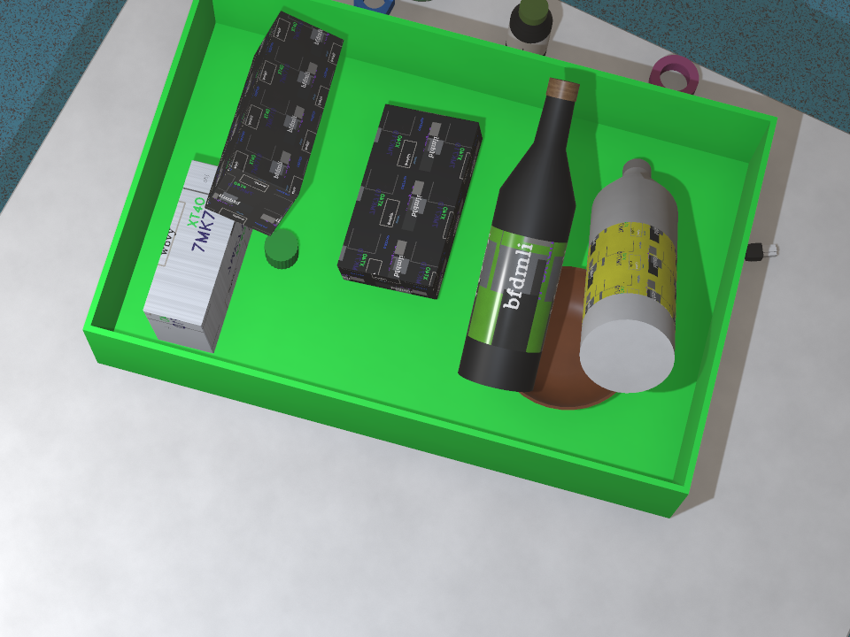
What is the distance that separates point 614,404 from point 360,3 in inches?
20.02

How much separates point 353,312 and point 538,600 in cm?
34.9

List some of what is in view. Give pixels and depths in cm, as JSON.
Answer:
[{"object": "cap", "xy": [282, 249], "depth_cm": 206.8}, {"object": "plug", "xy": [760, 251], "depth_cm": 210.1}]

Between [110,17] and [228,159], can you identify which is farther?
[110,17]

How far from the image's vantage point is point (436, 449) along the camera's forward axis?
2.020 m

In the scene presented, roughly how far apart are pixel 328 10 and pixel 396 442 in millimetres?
446

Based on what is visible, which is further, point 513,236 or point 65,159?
point 65,159

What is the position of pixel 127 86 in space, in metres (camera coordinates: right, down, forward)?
(-0.315, -0.247, 2.146)

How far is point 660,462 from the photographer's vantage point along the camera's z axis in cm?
204.4

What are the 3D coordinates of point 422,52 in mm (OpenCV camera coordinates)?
(-2, -276, 2097)

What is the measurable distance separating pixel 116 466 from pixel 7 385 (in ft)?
0.462

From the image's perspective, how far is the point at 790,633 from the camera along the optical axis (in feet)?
6.567

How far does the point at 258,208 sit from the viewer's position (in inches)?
76.88

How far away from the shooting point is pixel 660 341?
1.862m

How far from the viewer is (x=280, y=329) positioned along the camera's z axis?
207.1 centimetres

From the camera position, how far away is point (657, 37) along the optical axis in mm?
3140

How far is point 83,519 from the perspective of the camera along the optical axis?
201.1 centimetres

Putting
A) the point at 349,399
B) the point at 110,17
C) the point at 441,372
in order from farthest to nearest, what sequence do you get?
the point at 110,17 → the point at 441,372 → the point at 349,399
